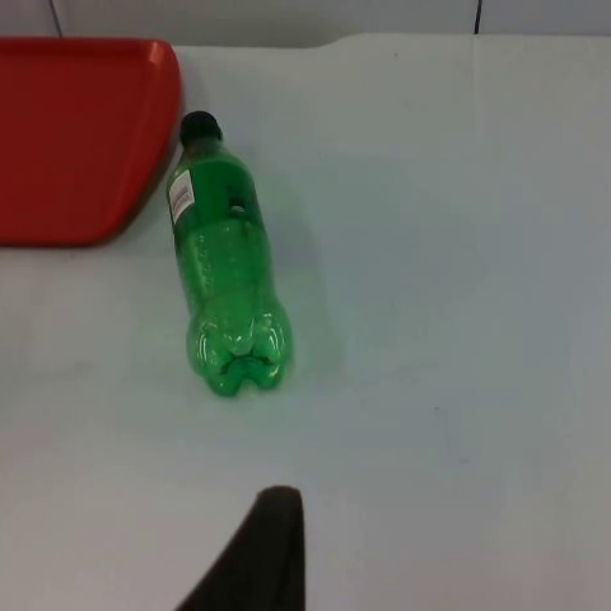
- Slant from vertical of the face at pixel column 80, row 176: 90°
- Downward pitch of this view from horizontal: 49°
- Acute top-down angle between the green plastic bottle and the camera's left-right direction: 80°
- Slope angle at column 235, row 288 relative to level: 9°
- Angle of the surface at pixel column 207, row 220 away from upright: 74°
